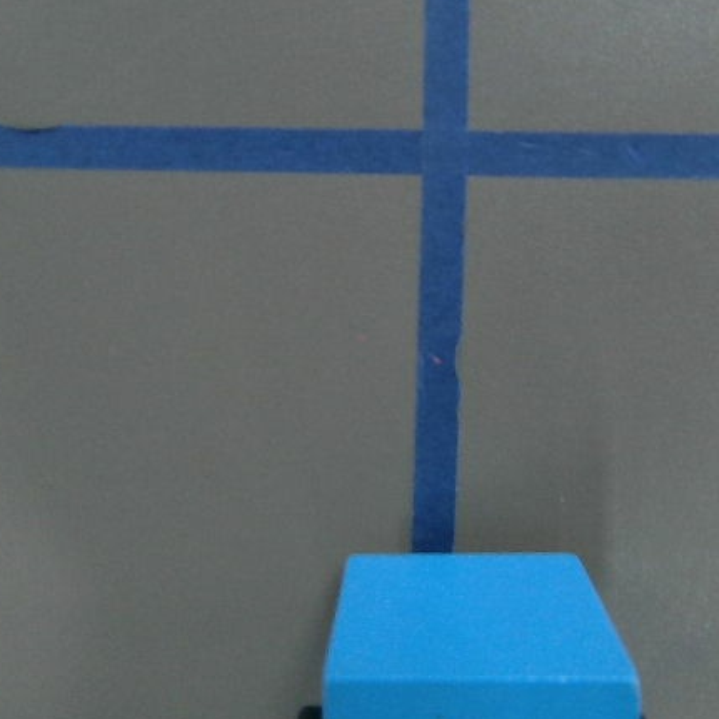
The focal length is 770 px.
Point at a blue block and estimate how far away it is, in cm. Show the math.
Position in the image: (447, 641)
Edges: (331, 641), (619, 641)
Size in the image = 619 - 331 = 288 px
Physical size ≈ 4.8 cm
Depth = focal length * physical size / size in the image = 770 * 4.8 / 288 = 12.8 cm
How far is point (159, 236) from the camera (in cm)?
17.9
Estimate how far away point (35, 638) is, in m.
0.185
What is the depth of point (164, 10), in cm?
17.6
